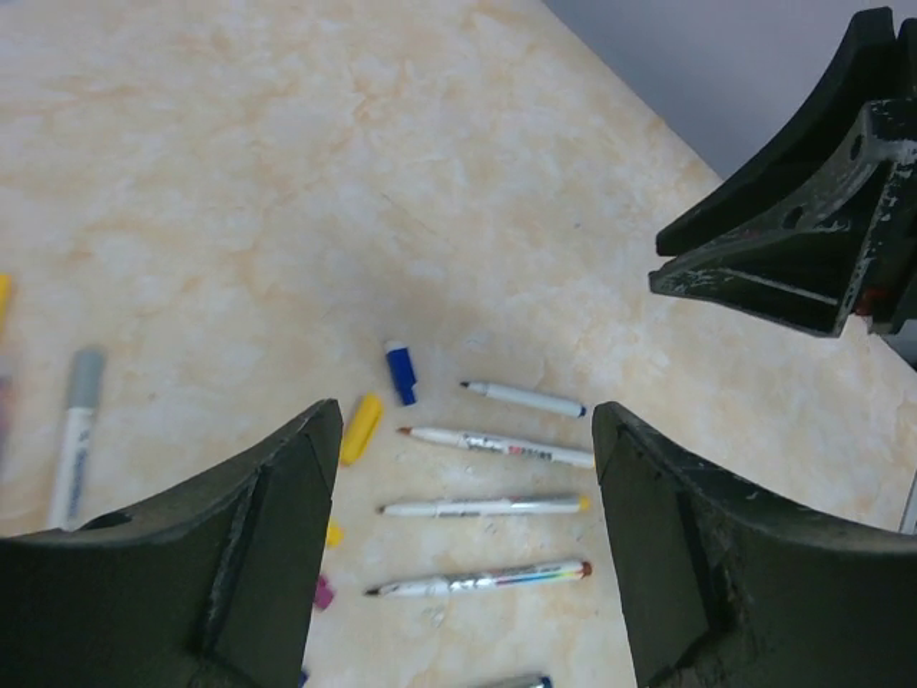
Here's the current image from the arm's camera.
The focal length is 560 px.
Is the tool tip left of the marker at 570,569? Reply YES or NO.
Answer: YES
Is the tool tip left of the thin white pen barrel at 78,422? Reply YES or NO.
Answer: NO
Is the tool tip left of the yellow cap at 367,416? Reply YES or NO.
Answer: NO
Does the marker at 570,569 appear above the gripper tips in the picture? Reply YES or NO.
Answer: NO.
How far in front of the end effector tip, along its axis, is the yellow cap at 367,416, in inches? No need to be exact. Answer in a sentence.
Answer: Projected onto the approach axis, the distance from the fingertips to the yellow cap at 367,416 comes to 4 inches.
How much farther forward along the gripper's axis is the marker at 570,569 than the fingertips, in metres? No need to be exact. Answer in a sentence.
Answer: The axial distance from the jaws to the marker at 570,569 is 0.03 metres.
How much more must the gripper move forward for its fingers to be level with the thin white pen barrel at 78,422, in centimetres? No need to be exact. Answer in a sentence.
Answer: The approach depth from the fingertips to the thin white pen barrel at 78,422 is about 6 centimetres.
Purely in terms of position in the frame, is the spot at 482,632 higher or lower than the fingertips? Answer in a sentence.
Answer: The spot at 482,632 is lower in the frame.
